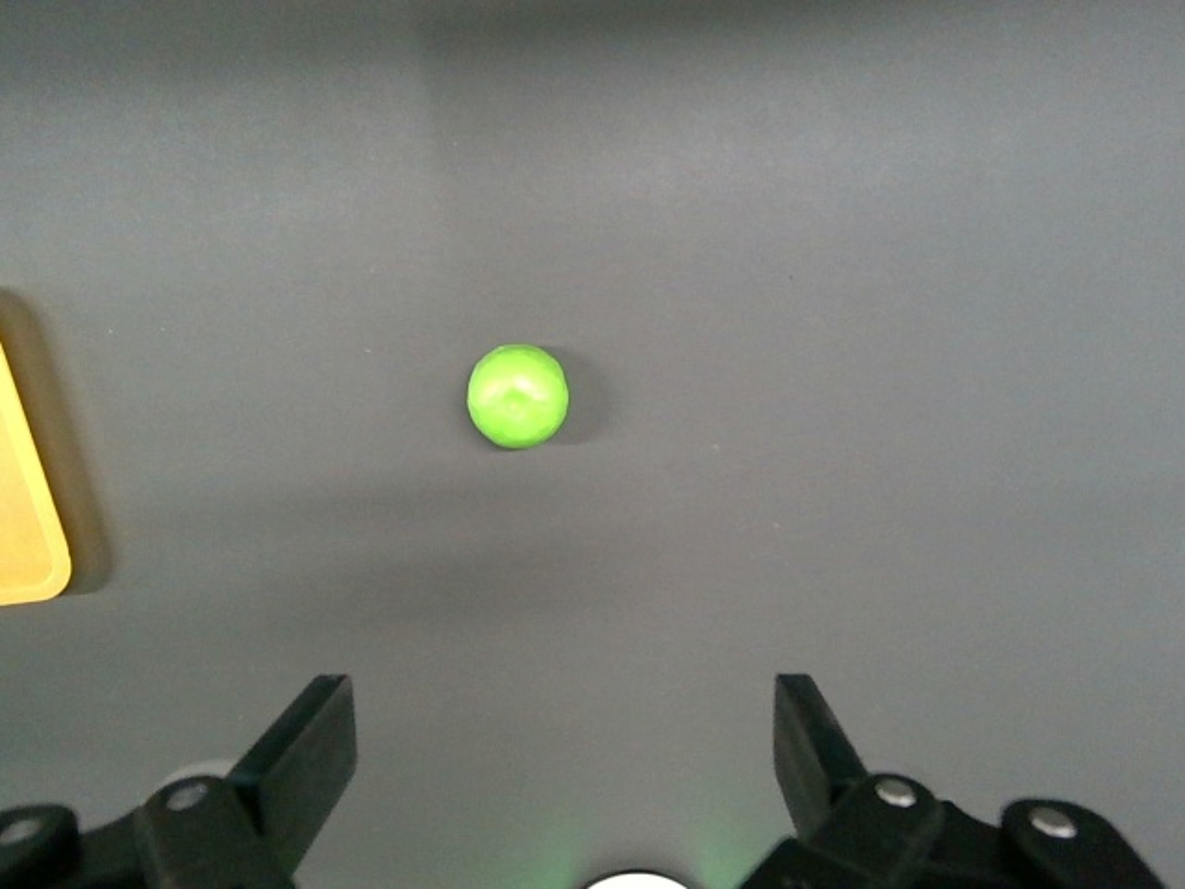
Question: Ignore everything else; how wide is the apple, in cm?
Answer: Approx. 7.4 cm

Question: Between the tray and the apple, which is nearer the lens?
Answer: The apple

